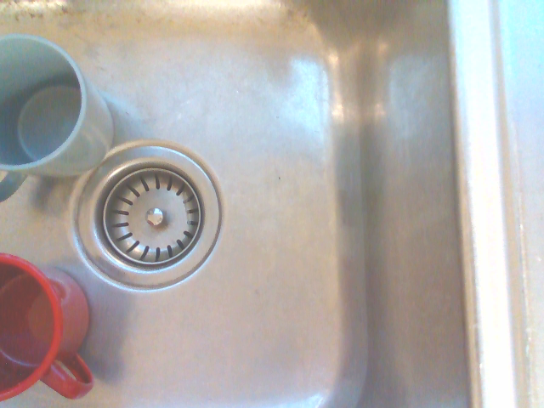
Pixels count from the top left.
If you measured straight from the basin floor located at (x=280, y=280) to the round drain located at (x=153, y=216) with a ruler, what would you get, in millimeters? ~113 mm
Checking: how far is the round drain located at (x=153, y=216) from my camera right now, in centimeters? That's 41.0 cm.
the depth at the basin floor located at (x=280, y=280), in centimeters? Roughly 40.4 cm.
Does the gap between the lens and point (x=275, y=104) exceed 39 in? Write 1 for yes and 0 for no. 0
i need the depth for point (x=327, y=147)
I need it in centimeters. Approximately 40.8 cm.
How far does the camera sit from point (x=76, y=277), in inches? Looks like 16.0 in.
